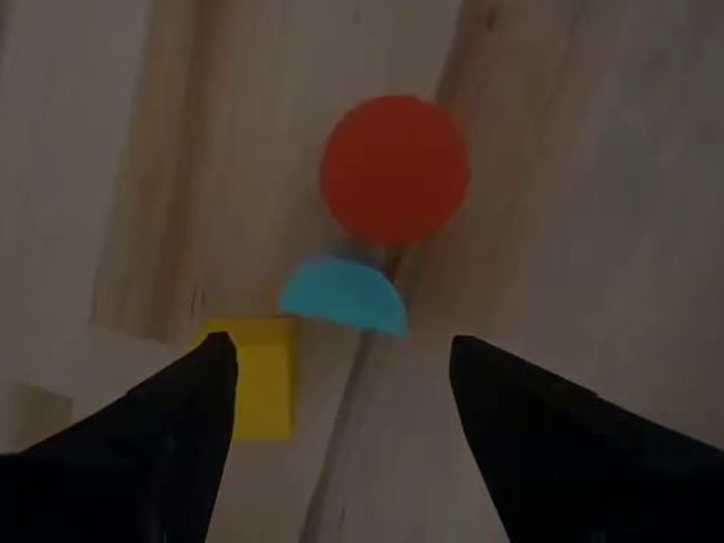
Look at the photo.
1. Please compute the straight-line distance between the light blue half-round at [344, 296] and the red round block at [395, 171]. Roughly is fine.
0.05 metres
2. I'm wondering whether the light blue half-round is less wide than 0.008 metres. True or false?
false
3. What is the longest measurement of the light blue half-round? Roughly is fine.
0.03 metres
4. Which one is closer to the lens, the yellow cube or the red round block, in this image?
the red round block
